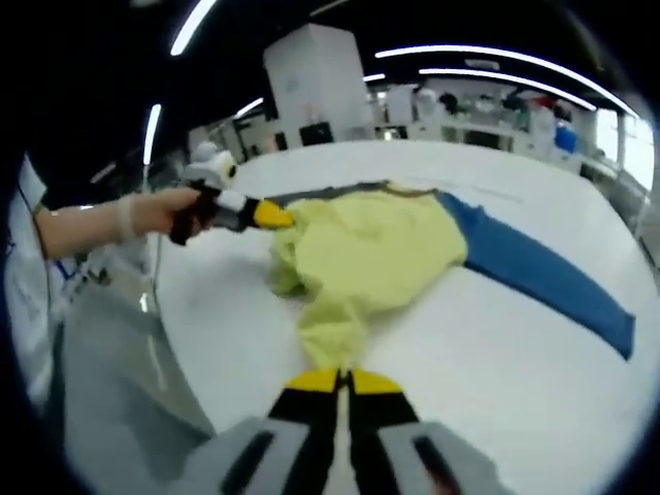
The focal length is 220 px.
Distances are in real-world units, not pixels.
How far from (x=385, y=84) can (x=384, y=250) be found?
5903 millimetres

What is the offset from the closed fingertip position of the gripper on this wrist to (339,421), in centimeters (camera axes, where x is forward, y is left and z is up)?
(0.6, 1.1, -6.3)

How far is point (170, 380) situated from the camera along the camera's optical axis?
0.571ft

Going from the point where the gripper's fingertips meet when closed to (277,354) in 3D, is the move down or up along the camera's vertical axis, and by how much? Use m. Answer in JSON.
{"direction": "down", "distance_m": 0.030}

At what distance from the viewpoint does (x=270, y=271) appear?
296 mm

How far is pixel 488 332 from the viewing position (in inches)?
6.29

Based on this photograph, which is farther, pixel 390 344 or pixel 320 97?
pixel 320 97

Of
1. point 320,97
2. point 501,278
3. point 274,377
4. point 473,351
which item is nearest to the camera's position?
point 473,351

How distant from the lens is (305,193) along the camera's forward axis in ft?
1.70

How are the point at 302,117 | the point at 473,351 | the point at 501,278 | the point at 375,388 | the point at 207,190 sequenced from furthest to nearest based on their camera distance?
1. the point at 302,117
2. the point at 207,190
3. the point at 501,278
4. the point at 473,351
5. the point at 375,388

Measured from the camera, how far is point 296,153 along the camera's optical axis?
1.20 m

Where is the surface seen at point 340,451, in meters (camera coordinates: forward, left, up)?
(0.114, -0.001, -0.134)

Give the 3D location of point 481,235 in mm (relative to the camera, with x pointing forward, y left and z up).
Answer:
(260, -202, 43)

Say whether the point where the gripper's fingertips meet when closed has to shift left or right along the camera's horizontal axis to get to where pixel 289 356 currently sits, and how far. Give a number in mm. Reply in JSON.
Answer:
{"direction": "left", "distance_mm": 59}

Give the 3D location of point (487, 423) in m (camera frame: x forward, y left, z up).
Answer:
(0.101, -0.111, -0.118)

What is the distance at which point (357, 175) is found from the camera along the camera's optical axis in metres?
0.56

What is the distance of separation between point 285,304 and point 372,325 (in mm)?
105

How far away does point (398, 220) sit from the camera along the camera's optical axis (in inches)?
12.76

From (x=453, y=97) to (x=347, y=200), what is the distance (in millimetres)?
5843

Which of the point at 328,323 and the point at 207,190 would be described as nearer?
the point at 328,323

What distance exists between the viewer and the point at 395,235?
0.950ft

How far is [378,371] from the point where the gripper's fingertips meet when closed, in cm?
5.1

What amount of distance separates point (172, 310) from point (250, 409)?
0.783ft

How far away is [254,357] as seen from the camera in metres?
0.19

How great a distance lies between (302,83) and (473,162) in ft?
9.15

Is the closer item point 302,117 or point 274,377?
point 274,377

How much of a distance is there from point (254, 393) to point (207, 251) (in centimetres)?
34.8
